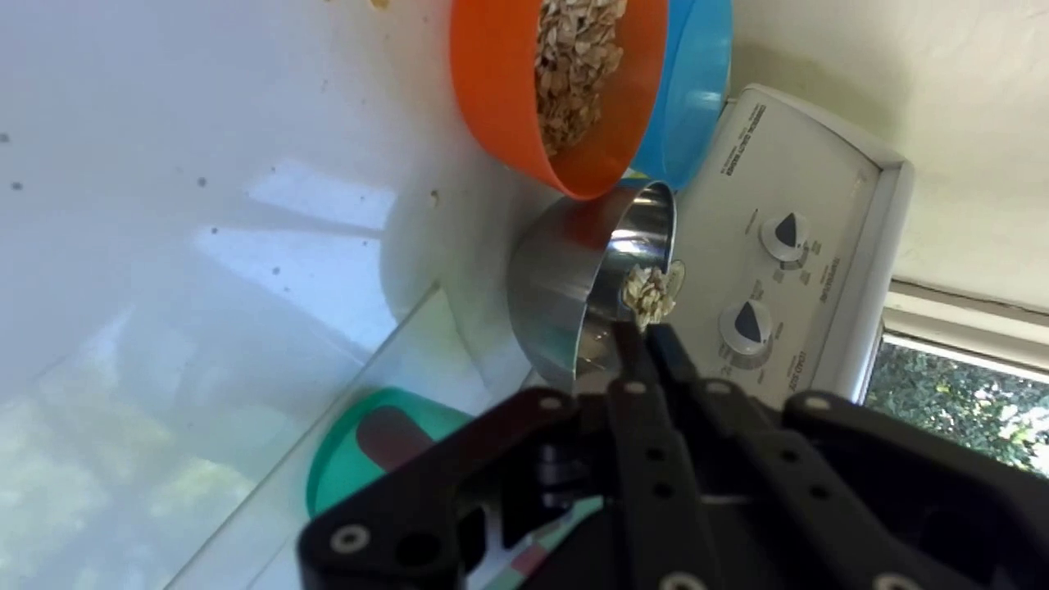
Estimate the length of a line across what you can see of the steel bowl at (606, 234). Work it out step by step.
Physical size ≈ 10.1 cm
Opposite edges: (536, 370), (632, 180)
Apparent size = √((632 - 536)² + (370 - 180)²) = 213 px
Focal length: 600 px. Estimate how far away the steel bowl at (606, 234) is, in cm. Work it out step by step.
Depth = focal length · physical size / apparent size = 600 · 10.1 / 213 = 28.5 cm
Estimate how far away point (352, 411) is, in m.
0.240
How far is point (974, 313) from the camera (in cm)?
69.8
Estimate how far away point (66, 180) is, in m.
0.138
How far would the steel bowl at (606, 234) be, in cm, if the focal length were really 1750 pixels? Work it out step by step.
Depth = focal length · physical size / apparent size = 1750 · 10.1 / 213 = 83.0 cm
